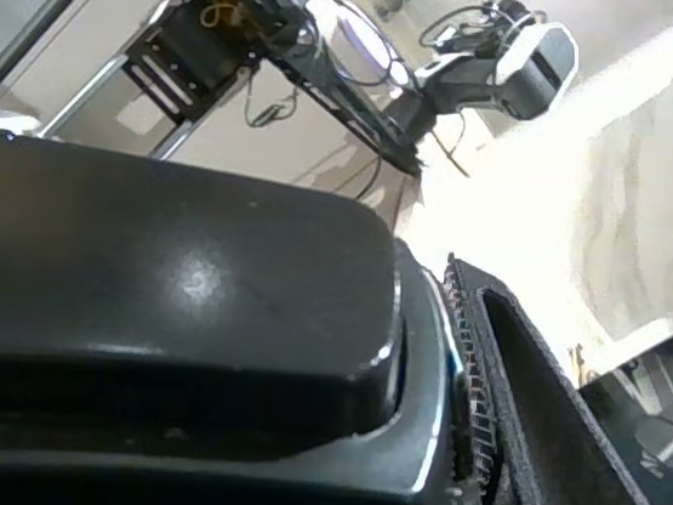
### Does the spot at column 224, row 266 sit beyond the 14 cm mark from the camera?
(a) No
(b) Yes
a

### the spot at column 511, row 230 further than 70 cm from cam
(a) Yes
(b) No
a

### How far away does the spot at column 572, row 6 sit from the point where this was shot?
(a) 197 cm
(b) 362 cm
a

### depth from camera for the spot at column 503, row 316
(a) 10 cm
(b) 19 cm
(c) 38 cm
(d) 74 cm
a

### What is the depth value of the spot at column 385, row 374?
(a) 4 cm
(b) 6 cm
b

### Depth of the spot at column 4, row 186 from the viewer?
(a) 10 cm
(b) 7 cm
b

